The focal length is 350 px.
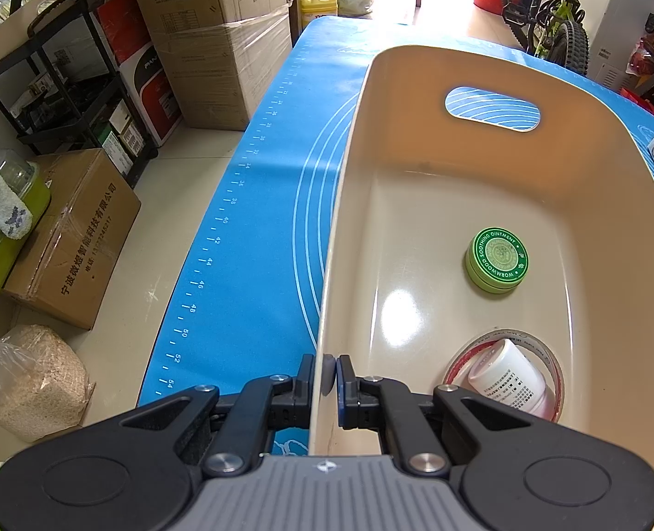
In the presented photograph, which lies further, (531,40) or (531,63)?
(531,40)

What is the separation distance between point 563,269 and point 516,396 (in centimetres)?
13.8

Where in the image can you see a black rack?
[64, 80]

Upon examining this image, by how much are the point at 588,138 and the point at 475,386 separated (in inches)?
8.46

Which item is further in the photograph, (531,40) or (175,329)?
(531,40)

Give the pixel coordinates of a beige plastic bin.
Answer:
(350,173)

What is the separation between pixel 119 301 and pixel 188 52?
0.666 meters

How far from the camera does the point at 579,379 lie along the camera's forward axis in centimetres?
19.7

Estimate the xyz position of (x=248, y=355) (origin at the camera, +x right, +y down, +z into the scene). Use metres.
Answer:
(-0.054, 0.062, 0.228)

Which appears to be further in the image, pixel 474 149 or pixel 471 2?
pixel 471 2

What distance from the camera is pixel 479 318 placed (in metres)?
0.230

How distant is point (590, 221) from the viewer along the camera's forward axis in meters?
0.222

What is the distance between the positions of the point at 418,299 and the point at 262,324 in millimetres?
112

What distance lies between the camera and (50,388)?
0.517m

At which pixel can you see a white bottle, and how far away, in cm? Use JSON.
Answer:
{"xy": [511, 375], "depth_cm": 17.3}

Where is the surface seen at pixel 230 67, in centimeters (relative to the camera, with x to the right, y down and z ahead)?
(-24.9, -51.7, 76.2)

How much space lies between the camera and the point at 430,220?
0.268 meters

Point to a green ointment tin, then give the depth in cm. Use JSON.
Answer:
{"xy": [496, 260], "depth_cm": 23.0}

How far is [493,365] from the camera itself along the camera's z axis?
0.582 ft

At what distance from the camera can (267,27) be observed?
810 mm

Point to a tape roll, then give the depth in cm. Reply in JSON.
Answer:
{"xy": [553, 371], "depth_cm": 18.9}

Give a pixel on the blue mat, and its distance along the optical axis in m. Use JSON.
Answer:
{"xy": [253, 209], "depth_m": 0.284}

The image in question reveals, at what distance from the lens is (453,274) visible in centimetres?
24.6
